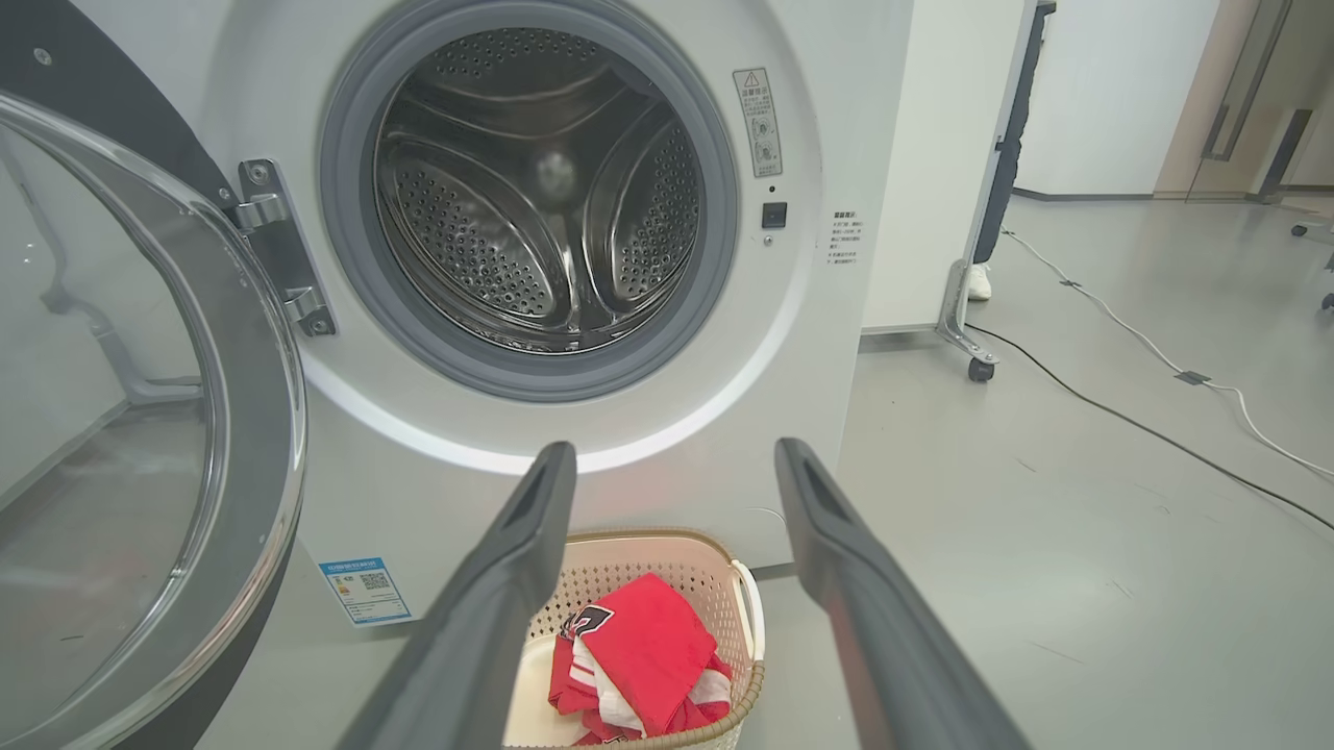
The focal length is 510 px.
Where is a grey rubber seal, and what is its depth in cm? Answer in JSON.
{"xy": [507, 373], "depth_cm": 48.6}
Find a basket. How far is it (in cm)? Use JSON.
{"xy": [609, 558], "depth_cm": 57.2}
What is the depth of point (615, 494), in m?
0.564
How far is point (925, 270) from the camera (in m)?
1.178
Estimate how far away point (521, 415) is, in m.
0.509
